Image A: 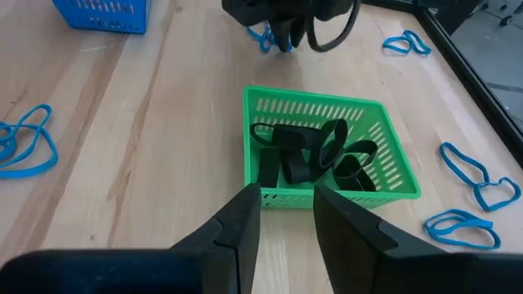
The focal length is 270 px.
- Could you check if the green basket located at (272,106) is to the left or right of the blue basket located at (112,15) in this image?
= right
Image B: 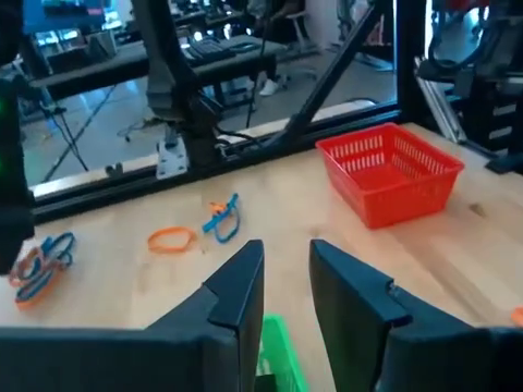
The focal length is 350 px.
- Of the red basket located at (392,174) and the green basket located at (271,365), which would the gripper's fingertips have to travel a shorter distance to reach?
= green basket
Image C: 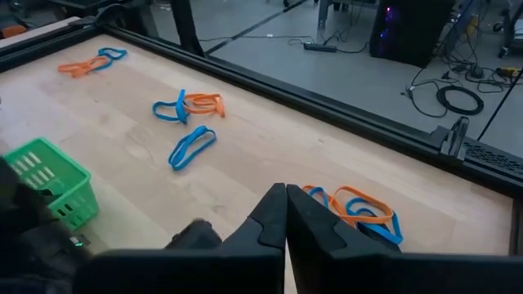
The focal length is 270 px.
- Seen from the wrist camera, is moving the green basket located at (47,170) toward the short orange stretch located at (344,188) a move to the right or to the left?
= right
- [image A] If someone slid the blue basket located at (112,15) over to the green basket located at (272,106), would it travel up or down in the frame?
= down
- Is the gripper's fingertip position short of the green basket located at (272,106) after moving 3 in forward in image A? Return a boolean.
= True
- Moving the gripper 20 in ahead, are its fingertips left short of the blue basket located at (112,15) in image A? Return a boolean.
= False
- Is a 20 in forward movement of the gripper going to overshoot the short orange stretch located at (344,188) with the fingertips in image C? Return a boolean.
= True
